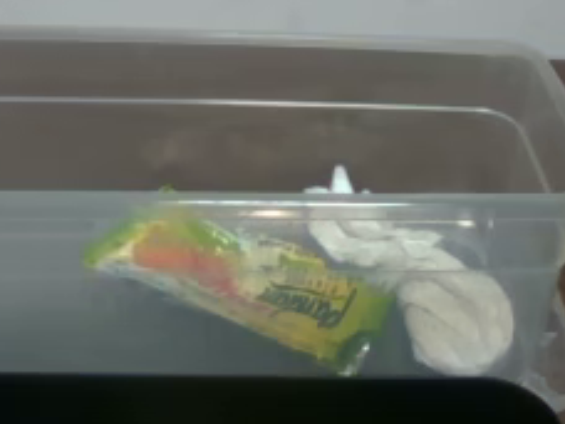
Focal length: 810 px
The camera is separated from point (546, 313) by 28.9 centimeters.
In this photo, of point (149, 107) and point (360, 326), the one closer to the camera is point (360, 326).
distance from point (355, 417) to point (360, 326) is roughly 3.2 centimeters
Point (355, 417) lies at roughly 27.6 centimeters from the camera.
